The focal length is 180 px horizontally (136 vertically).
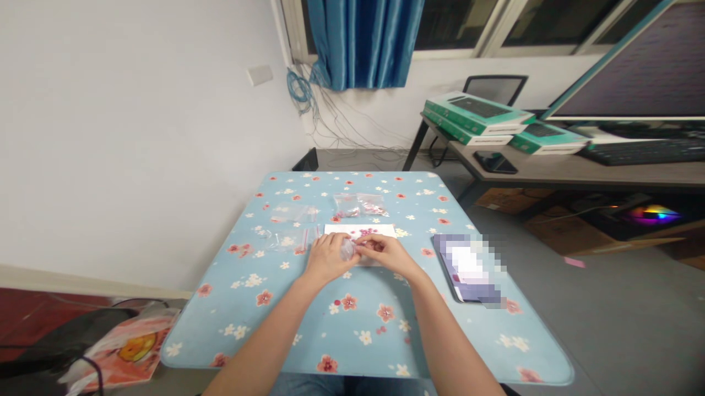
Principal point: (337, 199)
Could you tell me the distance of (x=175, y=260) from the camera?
0.544m

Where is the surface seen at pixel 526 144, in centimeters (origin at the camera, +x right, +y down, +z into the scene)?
(63.8, -24.5, 59.3)

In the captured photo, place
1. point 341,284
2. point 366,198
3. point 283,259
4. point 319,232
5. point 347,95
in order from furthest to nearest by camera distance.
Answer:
1. point 347,95
2. point 366,198
3. point 319,232
4. point 283,259
5. point 341,284

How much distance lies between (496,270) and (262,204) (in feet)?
1.878

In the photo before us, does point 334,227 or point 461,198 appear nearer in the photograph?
point 334,227

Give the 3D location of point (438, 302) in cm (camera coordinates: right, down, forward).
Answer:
(14.9, 20.2, 25.9)

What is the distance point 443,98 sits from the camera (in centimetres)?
88.1

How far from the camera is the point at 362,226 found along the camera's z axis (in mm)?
438

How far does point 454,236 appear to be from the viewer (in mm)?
407

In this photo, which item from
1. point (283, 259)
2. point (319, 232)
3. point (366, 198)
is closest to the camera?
point (283, 259)

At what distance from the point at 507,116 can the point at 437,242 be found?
65.8 cm

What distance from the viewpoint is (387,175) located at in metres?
0.613

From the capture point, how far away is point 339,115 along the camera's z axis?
1812mm

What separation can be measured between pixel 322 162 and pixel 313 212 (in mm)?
1524

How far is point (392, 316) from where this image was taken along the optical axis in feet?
0.968

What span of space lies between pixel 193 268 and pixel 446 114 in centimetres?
125.1

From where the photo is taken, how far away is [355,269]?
1.171ft

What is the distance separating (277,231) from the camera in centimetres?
43.3

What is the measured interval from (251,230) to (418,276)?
38.1 cm

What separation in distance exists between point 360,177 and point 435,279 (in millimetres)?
421

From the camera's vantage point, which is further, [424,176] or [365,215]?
[424,176]

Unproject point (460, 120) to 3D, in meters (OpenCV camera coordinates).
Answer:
(0.497, -0.423, 0.706)
